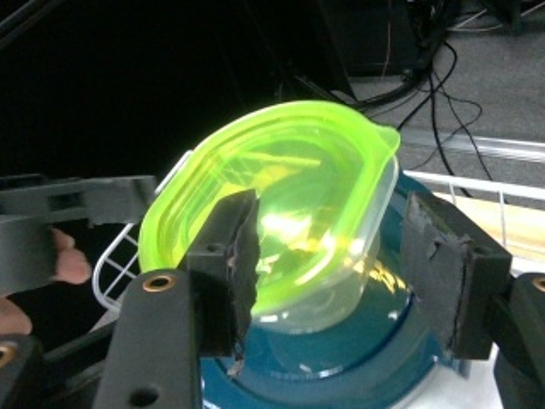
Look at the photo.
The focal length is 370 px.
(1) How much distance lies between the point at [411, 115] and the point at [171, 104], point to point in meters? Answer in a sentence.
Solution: The direct distance between the point at [411, 115] and the point at [171, 104] works out to 0.98m.
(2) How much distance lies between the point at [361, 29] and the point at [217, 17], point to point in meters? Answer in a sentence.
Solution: The direct distance between the point at [361, 29] and the point at [217, 17] works out to 0.65m.
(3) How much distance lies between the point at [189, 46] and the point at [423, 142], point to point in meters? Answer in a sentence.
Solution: The direct distance between the point at [189, 46] and the point at [423, 142] works out to 0.94m.
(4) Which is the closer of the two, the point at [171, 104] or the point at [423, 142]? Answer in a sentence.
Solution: In this photo, of the point at [171, 104] and the point at [423, 142], the one closer to the camera is the point at [171, 104].
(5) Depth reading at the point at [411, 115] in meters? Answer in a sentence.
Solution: The distance between the lens and the point at [411, 115] is 1.55m.
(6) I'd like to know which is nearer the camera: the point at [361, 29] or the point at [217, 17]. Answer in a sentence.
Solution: Looking at the point at [361, 29] and the point at [217, 17], the camera sits closer to the point at [217, 17].
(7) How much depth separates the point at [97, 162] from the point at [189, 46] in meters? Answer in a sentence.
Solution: The range offset of the point at [189, 46] beyond the point at [97, 162] is 0.22m.
